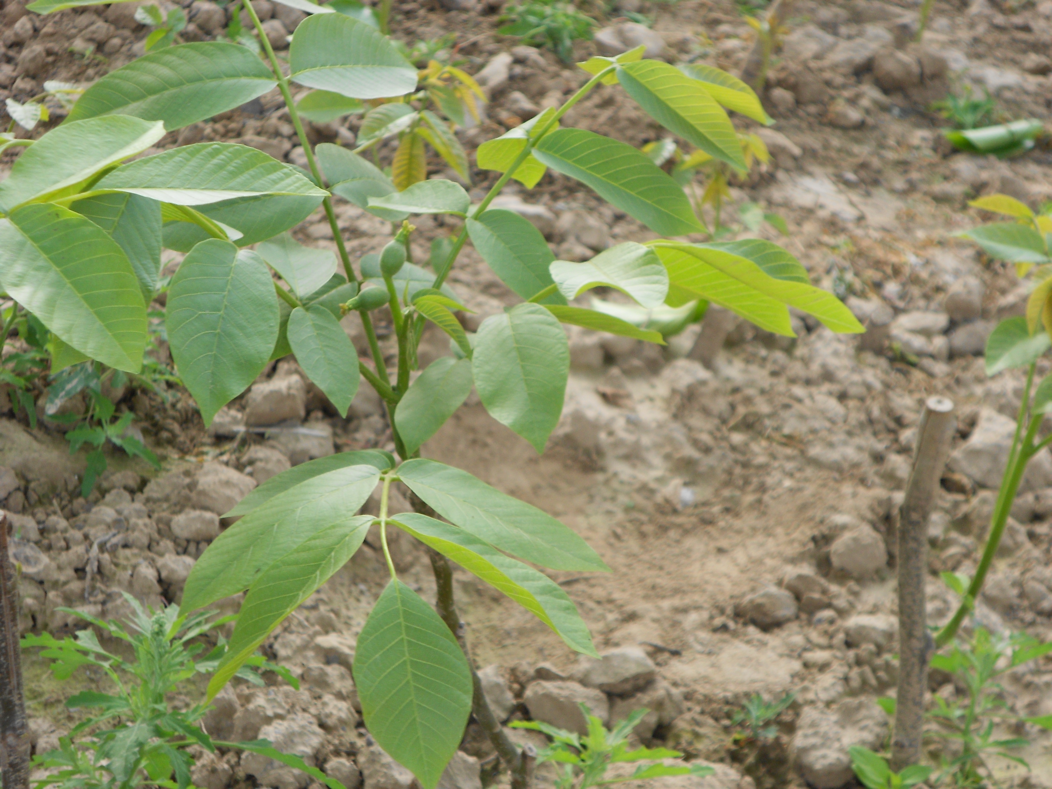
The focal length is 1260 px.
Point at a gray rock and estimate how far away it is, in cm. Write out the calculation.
Location: (565, 704)
Opposite edges: (524, 699), (609, 710)
Apparent size = sqrt((609 - 524)^2 + (710 - 699)^2) = 86 px
Physical size: about 6.0 cm
Distance from the camera = focal length * physical size / apparent size = 1260 * 6.0 / 86 = 87.9 cm
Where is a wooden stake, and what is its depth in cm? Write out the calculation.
Location: (916, 577)
Opposite edges: (897, 770), (932, 398)
Apparent size = sqrt((932 - 897)^2 + (770 - 398)^2) = 374 px
Physical size: about 25.5 cm
Distance from the camera = focal length * physical size / apparent size = 1260 * 25.5 / 374 = 85.9 cm
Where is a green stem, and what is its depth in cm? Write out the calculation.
Location: (994, 529)
Opposite edges: (944, 645), (1038, 416)
Apparent size = sqrt((1038 - 944)^2 + (645 - 416)^2) = 248 px
Physical size: about 18.3 cm
Distance from the camera = focal length * physical size / apparent size = 1260 * 18.3 / 248 = 93.0 cm
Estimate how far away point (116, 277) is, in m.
0.540
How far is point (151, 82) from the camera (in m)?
0.627
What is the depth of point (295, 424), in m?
0.991
